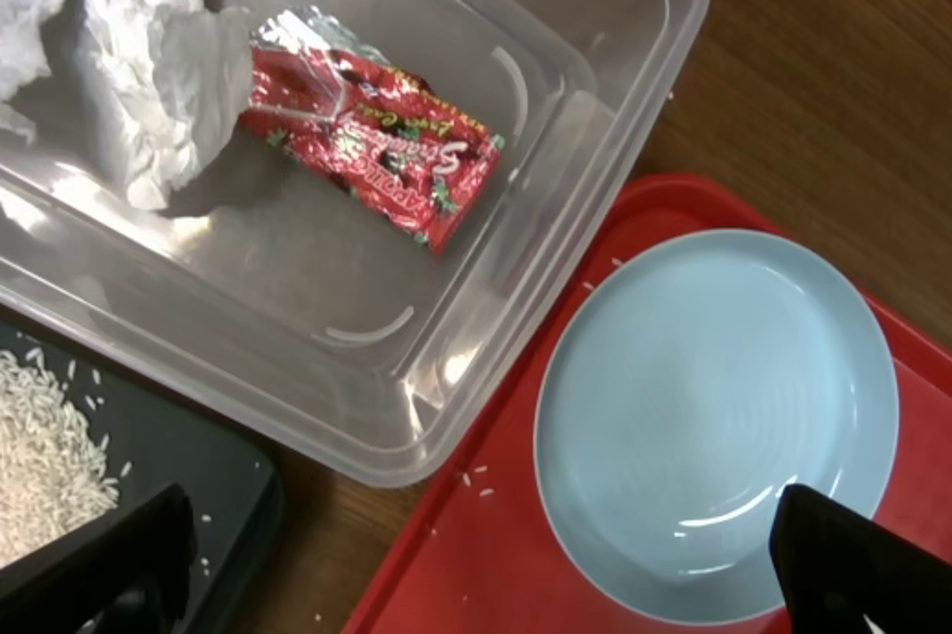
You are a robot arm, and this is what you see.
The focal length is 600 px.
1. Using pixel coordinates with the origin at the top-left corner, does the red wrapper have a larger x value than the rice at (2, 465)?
yes
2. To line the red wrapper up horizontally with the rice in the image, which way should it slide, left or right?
left
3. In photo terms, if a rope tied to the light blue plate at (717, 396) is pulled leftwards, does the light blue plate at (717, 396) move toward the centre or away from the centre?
toward the centre
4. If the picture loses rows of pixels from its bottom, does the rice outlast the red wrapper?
no
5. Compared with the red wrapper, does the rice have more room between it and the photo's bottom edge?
no
